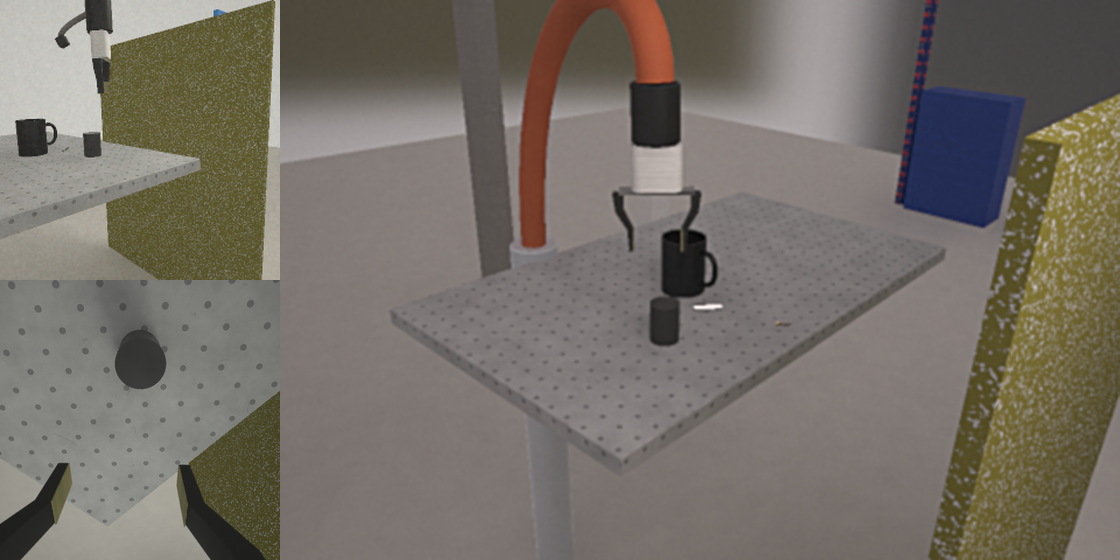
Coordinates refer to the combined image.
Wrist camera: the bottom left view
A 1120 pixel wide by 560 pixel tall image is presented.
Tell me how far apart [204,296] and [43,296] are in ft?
0.54

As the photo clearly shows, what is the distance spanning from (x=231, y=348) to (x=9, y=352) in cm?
24.7

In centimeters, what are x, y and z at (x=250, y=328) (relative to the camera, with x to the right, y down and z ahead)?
(11.9, -9.8, 26.8)

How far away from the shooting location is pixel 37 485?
135.5 cm

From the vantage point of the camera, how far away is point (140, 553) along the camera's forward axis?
5.281 ft

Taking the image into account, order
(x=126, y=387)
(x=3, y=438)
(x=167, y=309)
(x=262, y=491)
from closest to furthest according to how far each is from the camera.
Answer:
(x=167, y=309)
(x=126, y=387)
(x=3, y=438)
(x=262, y=491)

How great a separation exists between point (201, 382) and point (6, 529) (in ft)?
0.81

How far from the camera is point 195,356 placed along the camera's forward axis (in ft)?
0.92

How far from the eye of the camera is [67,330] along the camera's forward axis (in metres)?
0.27

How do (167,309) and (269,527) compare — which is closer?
(167,309)

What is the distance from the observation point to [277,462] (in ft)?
2.21

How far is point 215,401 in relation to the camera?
0.998ft

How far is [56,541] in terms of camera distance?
1.55 meters

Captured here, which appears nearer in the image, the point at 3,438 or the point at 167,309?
the point at 167,309

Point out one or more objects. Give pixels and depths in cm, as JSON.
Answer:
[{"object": "cylinder", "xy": [140, 360], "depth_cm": 22.0}]

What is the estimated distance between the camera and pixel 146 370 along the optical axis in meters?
0.22

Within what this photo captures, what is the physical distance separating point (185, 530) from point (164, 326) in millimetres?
1498

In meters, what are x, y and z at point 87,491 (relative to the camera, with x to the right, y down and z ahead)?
(-0.077, 0.104, 0.364)
